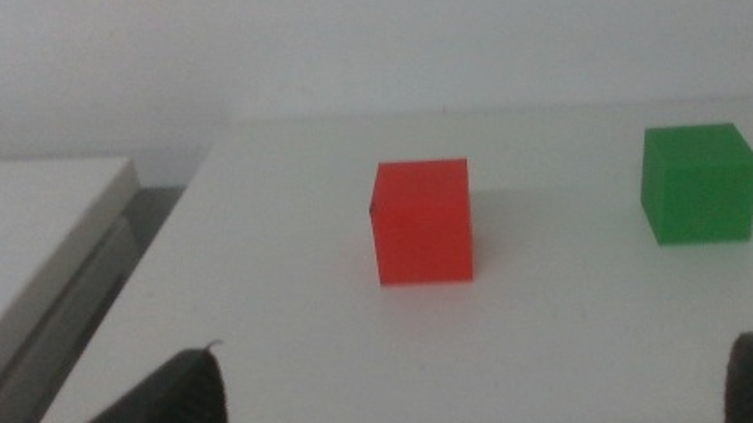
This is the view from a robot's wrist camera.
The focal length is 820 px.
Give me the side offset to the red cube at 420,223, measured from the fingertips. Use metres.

left: 0.018 m

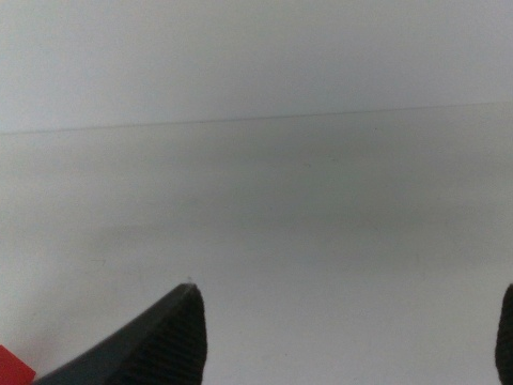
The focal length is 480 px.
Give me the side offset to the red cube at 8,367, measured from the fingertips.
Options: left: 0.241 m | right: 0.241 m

left: 0.241 m

